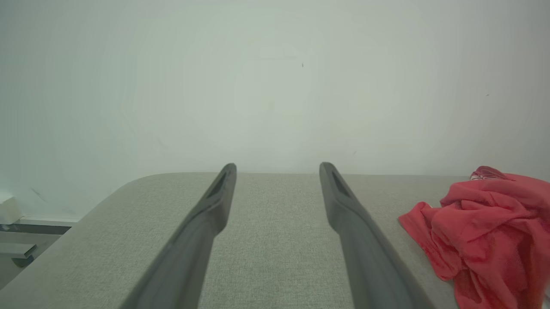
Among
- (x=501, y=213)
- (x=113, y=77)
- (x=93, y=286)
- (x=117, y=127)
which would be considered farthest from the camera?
(x=117, y=127)

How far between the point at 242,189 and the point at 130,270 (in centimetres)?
21.0

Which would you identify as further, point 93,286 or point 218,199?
point 93,286

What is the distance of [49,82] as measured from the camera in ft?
1.742

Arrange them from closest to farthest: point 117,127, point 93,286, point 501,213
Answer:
point 501,213
point 93,286
point 117,127

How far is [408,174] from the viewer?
2.200 feet

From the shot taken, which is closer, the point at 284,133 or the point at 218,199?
the point at 218,199

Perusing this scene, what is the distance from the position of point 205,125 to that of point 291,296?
500 mm

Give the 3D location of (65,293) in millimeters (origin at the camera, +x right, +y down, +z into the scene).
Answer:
(-238, 146, 216)

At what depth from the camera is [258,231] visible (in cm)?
29.8

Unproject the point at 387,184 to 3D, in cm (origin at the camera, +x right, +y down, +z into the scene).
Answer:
(24.1, 4.5, 44.8)

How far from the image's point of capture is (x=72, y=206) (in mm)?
673

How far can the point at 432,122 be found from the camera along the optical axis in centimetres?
61.0

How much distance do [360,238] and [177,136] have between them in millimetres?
626

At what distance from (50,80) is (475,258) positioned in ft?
3.112

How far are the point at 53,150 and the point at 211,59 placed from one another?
57.0cm

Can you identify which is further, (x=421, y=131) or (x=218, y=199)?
(x=421, y=131)

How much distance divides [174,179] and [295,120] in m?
0.351

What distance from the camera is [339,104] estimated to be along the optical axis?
0.583 m

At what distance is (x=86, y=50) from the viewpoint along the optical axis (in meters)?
0.509

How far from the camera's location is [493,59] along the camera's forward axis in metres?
0.549

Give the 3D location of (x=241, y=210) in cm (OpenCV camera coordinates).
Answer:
(-5.8, 7.7, 34.3)

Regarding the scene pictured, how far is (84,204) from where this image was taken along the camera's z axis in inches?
26.44
